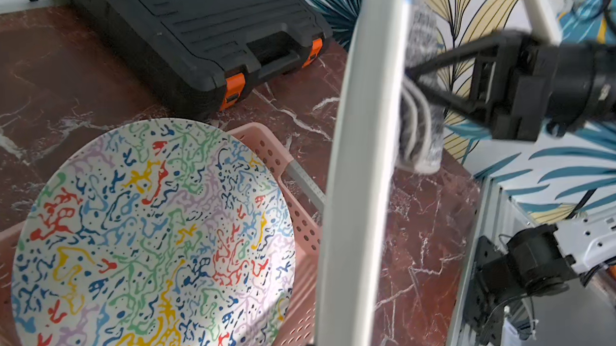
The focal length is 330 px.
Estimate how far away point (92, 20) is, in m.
0.44
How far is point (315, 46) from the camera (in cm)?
62.5
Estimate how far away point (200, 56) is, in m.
0.43
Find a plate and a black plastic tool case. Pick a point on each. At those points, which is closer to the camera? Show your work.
Plate: at (156, 256), depth ≈ 29.9 cm
Black plastic tool case: at (192, 6), depth ≈ 47.6 cm
Compare the depths: 29.9 < 47.6
Closer to the camera: plate
